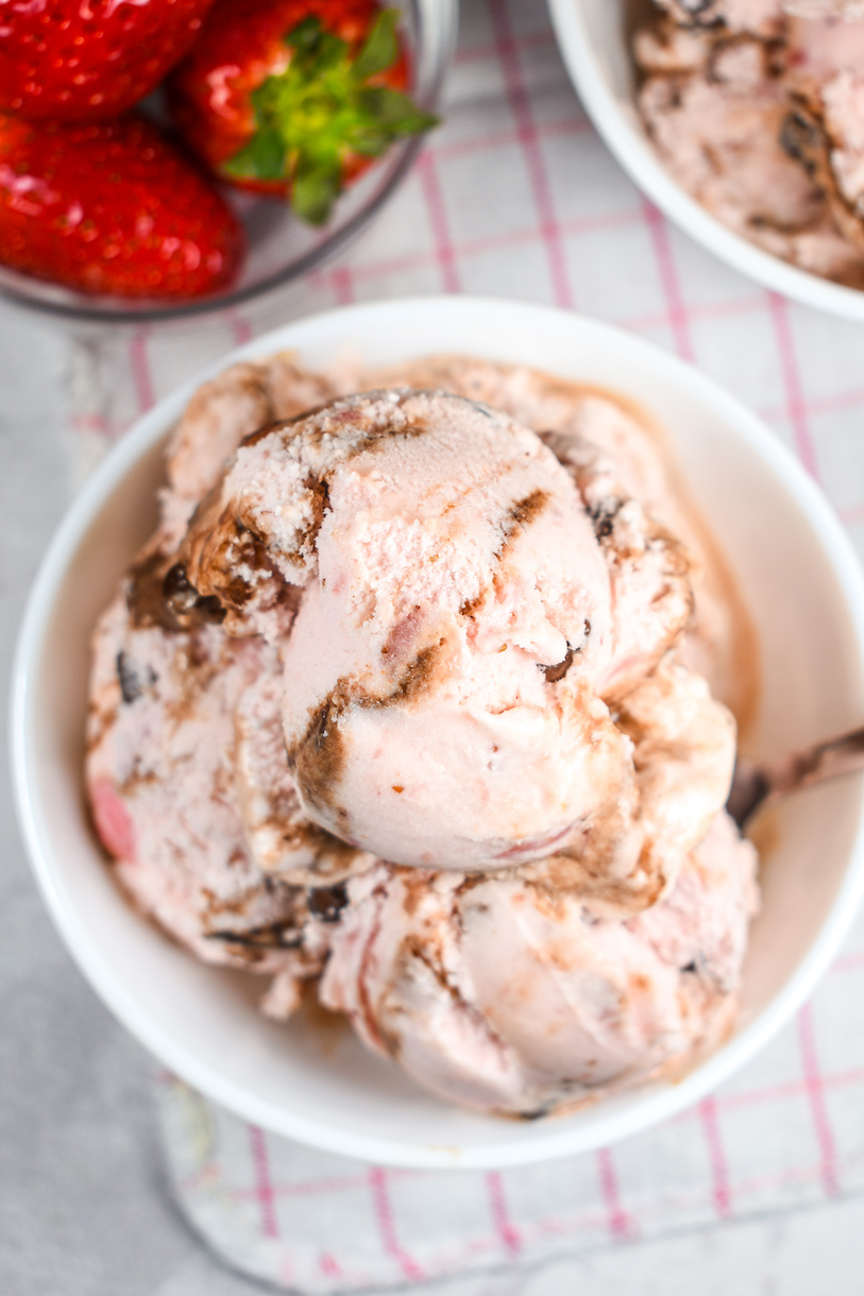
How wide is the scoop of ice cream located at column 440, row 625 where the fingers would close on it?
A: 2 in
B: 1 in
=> A: 2 in
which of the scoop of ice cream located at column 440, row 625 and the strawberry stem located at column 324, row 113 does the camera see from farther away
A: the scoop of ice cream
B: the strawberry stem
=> B: the strawberry stem
